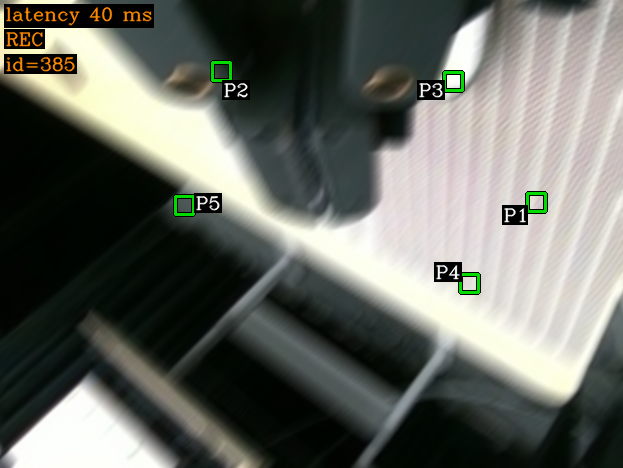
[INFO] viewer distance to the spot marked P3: 22 centimetres.
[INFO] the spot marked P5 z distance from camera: 287 centimetres.
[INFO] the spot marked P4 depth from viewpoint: 35 centimetres.
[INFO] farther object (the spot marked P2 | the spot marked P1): The spot marked P1.
